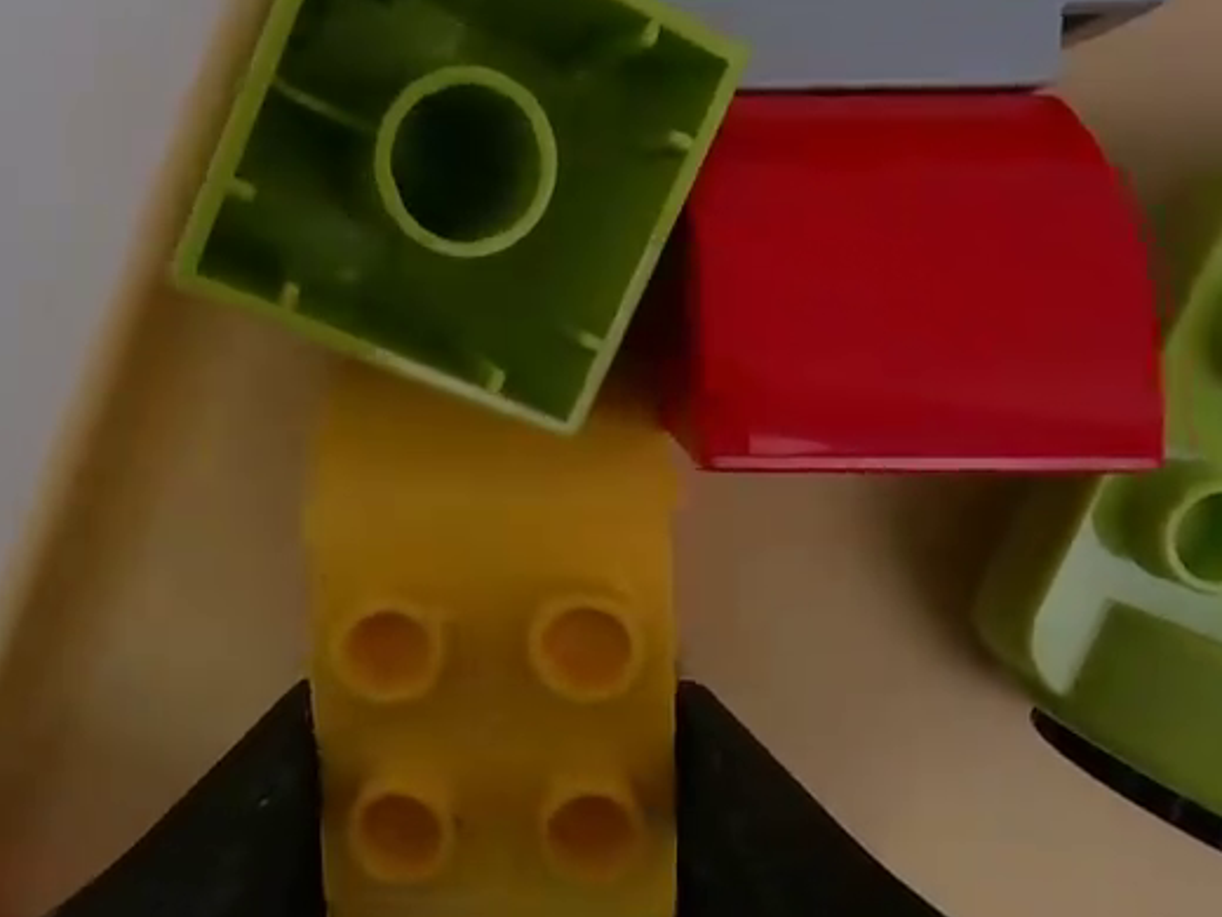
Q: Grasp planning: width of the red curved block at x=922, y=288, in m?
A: ~0.032 metres.
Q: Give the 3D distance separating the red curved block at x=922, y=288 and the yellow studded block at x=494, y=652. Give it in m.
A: ~0.043 metres.
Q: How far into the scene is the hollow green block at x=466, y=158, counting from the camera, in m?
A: ~0.075 metres.
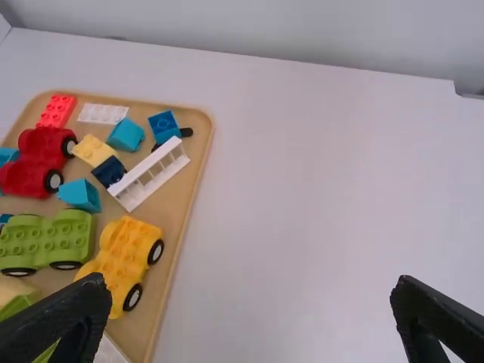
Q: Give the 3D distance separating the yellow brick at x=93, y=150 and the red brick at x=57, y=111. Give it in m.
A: ~0.104 metres.
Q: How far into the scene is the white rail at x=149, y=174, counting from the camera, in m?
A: ~0.340 metres.
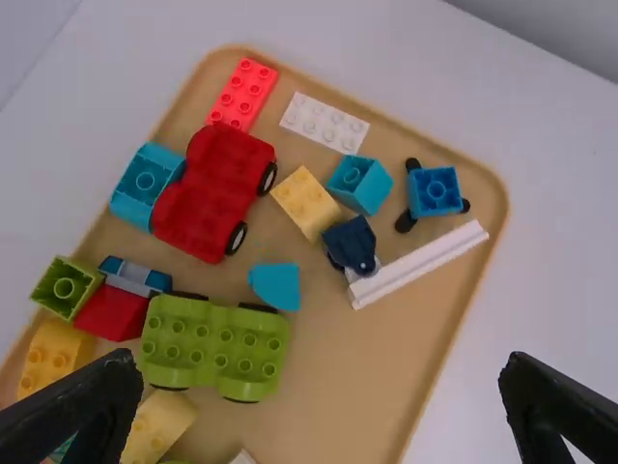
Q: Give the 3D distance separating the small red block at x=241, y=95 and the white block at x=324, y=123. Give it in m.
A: ~0.069 metres.
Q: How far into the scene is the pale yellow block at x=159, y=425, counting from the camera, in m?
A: ~0.240 metres.
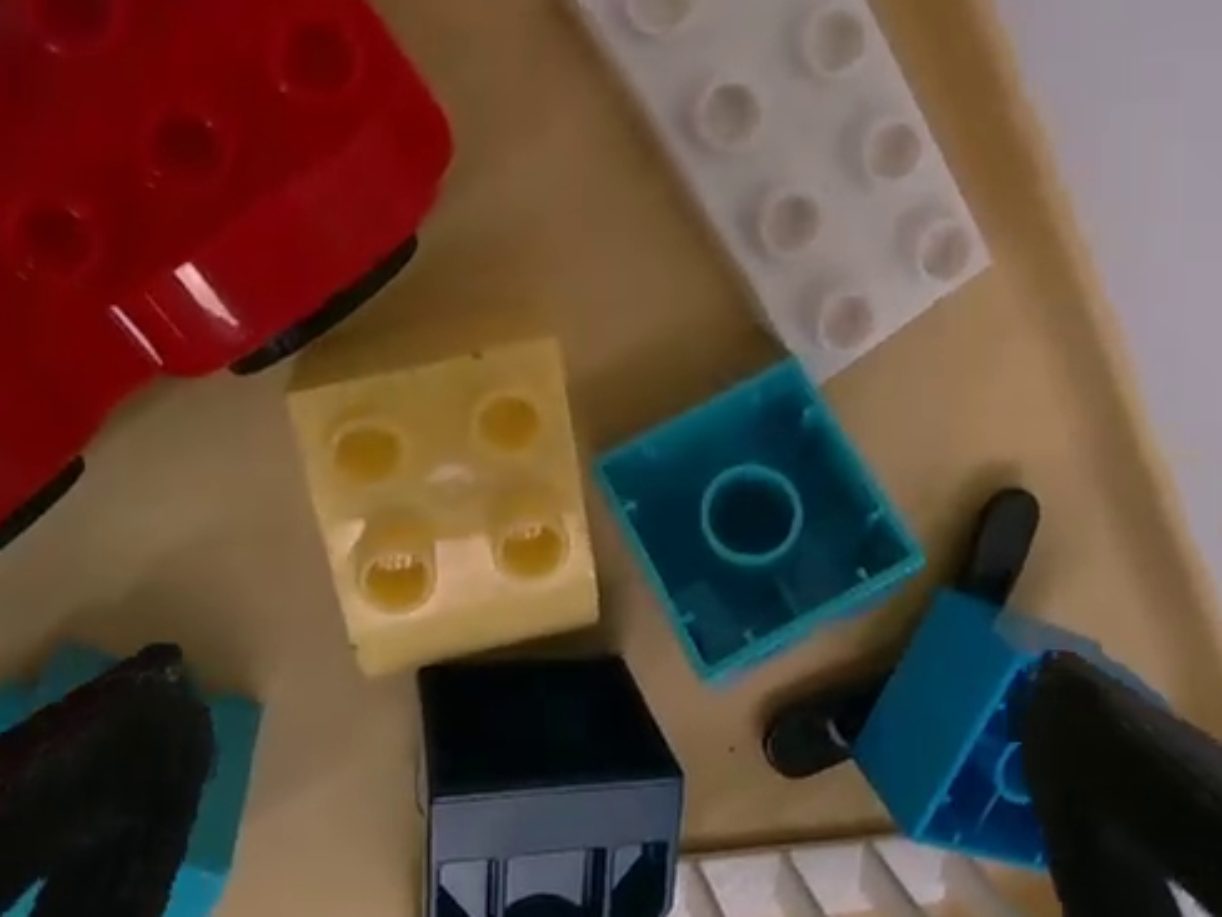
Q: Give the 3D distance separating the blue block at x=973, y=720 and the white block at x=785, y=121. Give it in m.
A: ~0.089 metres.
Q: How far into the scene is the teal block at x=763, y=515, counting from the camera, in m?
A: ~0.134 metres.
